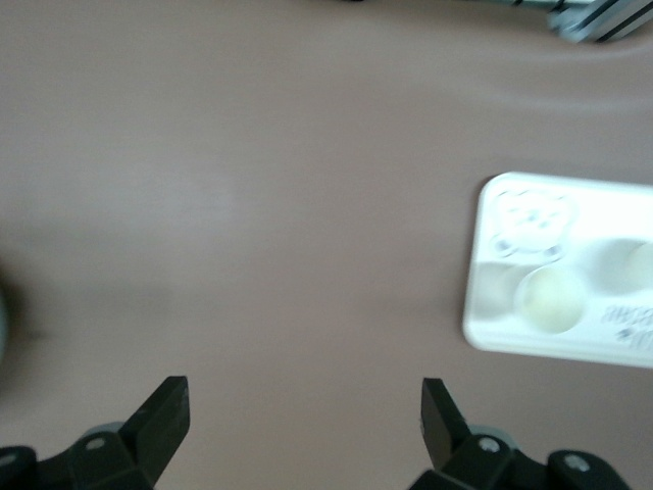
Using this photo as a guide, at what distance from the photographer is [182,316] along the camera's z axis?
51.8 cm

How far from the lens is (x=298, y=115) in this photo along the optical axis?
496 mm

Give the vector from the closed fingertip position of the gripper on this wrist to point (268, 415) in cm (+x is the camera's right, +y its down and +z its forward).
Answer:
(-7.0, 15.8, 35.8)

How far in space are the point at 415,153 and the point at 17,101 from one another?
51.4 cm

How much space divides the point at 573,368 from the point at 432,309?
0.20m

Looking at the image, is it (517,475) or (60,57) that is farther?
(60,57)

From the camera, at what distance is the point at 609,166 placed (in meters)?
0.49

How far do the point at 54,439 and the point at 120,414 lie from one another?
0.10 m

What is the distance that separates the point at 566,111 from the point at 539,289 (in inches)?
8.81

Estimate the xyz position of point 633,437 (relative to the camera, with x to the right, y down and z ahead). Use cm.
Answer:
(39.4, 24.4, 51.0)

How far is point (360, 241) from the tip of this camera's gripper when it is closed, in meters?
0.35

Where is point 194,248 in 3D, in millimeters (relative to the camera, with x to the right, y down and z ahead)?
(-175, -1, 511)

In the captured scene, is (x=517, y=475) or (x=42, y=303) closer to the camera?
(x=517, y=475)

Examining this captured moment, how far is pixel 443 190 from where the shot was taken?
497 millimetres

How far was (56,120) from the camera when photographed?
19.91 inches

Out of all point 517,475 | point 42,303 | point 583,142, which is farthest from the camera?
point 42,303

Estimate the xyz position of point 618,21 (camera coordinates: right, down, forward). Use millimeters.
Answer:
(330, -260, 450)

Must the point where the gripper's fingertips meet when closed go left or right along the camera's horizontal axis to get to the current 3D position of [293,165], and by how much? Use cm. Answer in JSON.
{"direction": "left", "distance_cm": 3.6}

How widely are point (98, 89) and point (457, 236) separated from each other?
0.49m

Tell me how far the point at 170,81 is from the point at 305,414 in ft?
1.52

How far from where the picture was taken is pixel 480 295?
50.0 centimetres

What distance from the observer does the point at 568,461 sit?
0.10m

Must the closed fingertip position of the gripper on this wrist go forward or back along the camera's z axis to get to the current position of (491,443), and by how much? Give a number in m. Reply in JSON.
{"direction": "back", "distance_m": 0.061}

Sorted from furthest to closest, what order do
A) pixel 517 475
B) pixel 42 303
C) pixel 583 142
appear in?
pixel 42 303 > pixel 583 142 > pixel 517 475

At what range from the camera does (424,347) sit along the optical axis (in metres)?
0.51

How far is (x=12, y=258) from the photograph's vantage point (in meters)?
0.52
